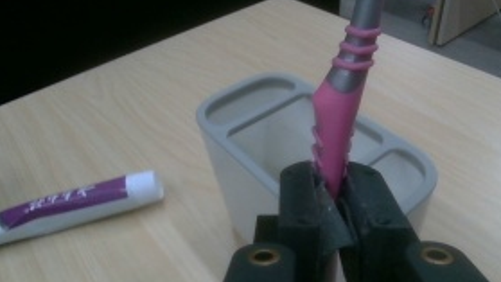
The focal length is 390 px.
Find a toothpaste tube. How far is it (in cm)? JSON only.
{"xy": [65, 209], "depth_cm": 32.4}
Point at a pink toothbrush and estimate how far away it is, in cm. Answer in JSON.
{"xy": [336, 97], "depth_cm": 8.6}
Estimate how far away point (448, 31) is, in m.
1.750
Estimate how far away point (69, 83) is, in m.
0.514
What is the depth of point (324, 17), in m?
0.603
